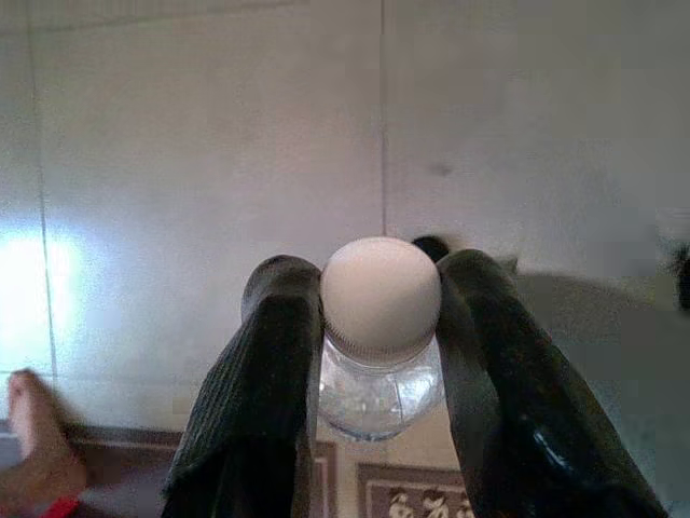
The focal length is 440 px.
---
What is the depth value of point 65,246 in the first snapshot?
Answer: Depth: 0.74 meters.
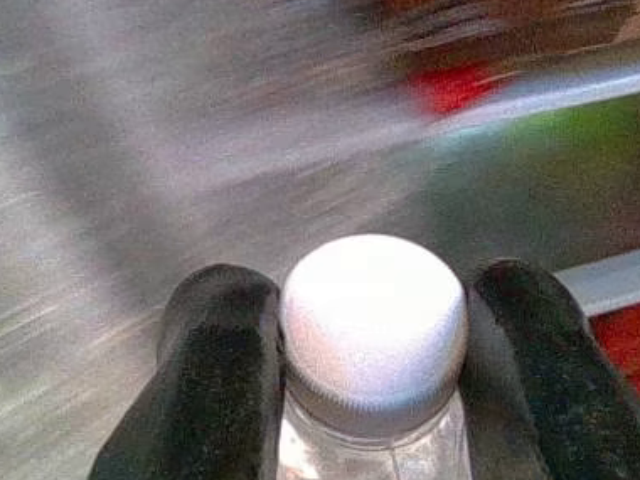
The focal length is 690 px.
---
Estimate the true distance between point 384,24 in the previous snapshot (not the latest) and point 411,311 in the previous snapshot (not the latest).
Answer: About 0.64 meters apart.
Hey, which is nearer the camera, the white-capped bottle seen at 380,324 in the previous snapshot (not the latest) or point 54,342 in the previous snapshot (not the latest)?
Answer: I'd say the white-capped bottle seen at 380,324 in the previous snapshot (not the latest).
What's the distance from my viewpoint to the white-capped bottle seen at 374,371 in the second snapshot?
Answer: Somewhere near 0.09 meters.
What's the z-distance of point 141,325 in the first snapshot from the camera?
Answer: Close to 0.72 meters.
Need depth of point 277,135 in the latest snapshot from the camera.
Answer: I'd estimate 0.23 meters.
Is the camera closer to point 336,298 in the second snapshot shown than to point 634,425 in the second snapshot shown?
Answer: No.
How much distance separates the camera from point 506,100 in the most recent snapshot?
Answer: The depth is 0.24 meters.
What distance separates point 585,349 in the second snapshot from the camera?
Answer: It's 0.07 meters away.
